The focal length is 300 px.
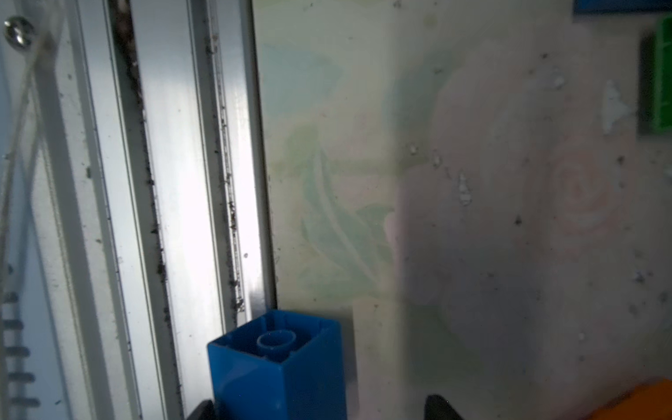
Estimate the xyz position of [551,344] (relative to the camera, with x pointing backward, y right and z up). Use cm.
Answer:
(-11.7, 8.3, -4.9)

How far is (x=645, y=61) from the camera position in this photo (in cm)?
11.2

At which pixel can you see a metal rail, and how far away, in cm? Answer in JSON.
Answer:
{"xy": [170, 196], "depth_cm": 11.2}

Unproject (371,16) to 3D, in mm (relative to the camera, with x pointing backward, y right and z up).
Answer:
(-110, 12, 61)

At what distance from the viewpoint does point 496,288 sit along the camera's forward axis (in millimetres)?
115

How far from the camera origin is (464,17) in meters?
0.111

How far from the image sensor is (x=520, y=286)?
115mm

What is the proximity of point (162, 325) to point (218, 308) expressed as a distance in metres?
0.026

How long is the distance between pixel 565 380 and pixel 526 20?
125 millimetres

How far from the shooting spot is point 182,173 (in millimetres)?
112

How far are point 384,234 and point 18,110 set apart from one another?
0.141 metres

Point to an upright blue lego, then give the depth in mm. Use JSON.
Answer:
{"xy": [281, 396], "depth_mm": 79}

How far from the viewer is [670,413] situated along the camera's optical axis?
0.107 meters

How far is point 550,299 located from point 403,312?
0.055 metres

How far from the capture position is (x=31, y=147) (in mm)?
107

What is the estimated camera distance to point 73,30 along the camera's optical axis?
107 millimetres
